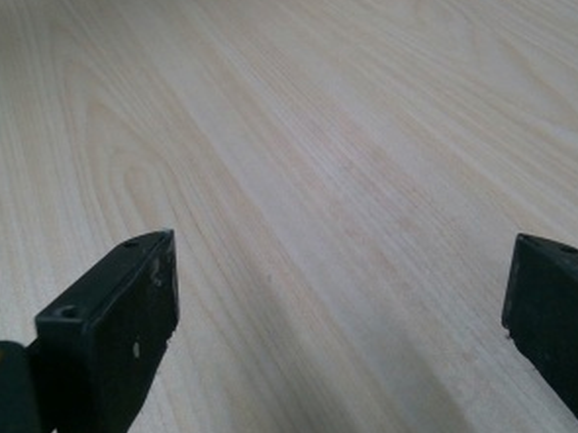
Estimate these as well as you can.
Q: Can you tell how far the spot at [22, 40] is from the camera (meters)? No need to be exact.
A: 0.24 meters
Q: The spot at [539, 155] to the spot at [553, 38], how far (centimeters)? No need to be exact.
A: 8 centimeters
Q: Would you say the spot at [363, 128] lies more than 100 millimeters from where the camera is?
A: yes
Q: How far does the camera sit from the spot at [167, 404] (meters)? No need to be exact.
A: 0.13 meters
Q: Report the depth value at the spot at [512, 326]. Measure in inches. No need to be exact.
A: 4 inches
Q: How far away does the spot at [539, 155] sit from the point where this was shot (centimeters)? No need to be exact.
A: 17 centimeters
